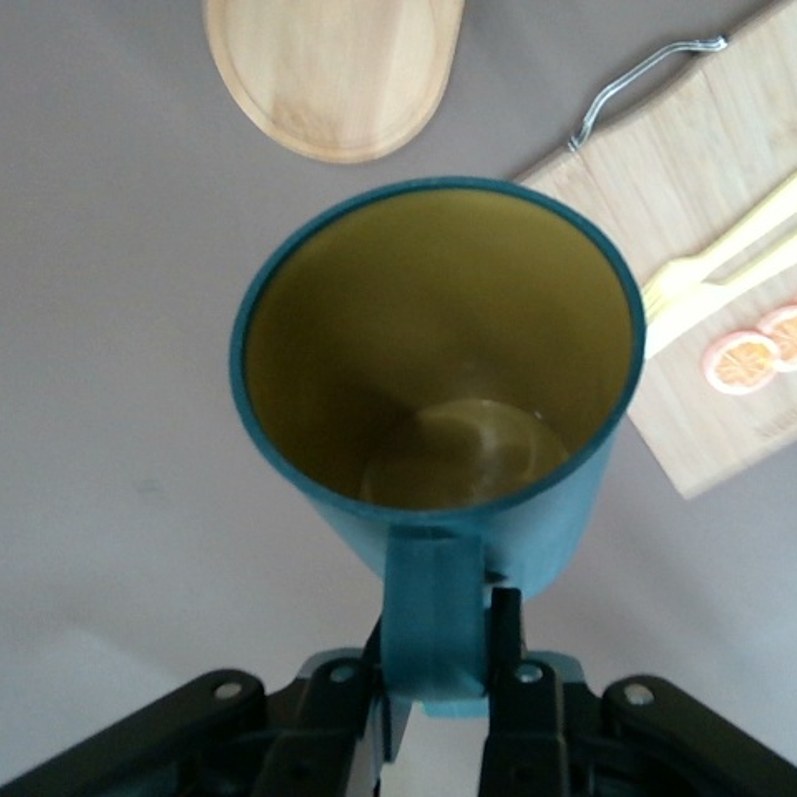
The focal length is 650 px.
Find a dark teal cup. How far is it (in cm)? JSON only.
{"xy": [439, 347], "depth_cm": 18.8}
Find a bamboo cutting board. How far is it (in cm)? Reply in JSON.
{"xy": [678, 170], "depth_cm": 43.2}
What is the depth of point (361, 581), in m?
0.618
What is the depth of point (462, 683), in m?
0.114
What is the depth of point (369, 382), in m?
0.182
